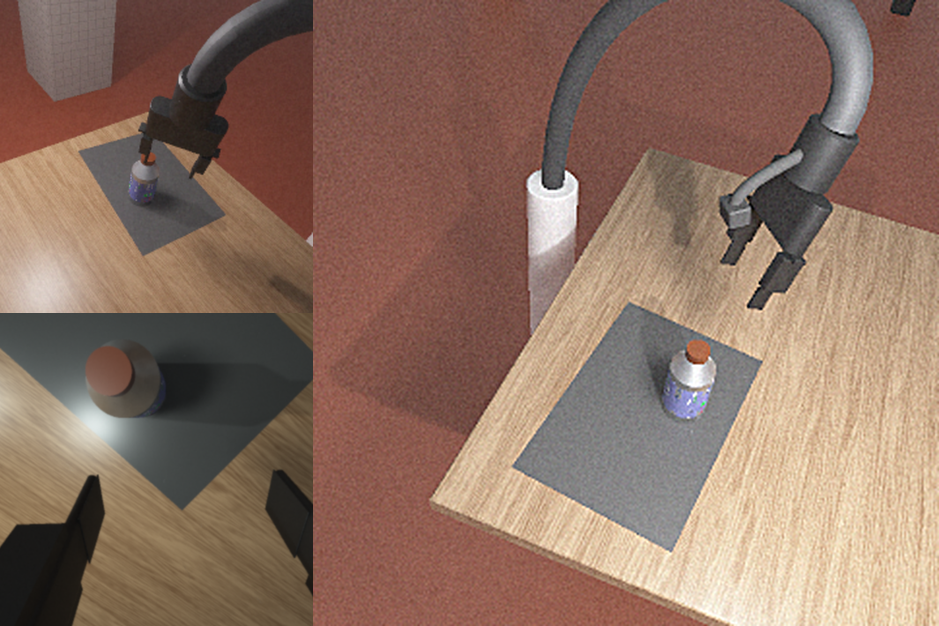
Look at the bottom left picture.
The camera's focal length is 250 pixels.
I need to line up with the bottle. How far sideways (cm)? 3.7 to the left
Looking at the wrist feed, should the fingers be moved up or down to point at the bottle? up
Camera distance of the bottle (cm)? 16.1
